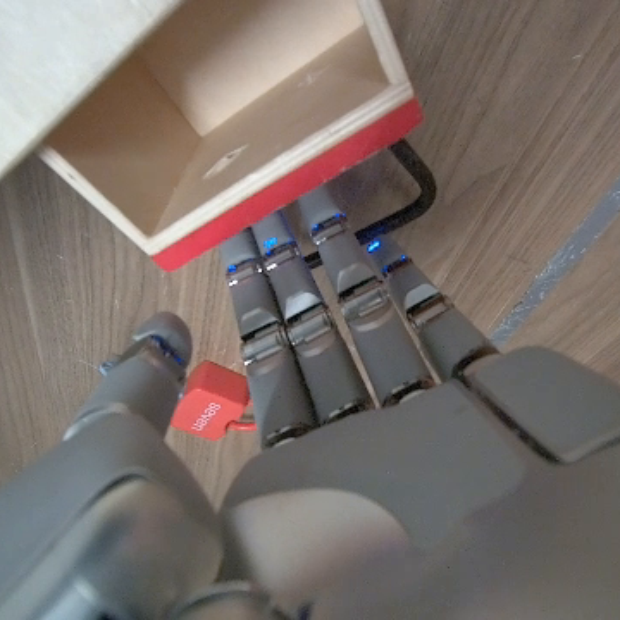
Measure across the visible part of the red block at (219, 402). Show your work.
Physical span ≈ 6.4 cm
Edge pixels: (205, 438), (232, 373)
Apparent span = sqrt((232 - 205)^2 + (438 - 373)^2) = 70 px
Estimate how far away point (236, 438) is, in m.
0.431
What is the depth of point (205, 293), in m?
0.284
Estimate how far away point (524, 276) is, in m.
0.290
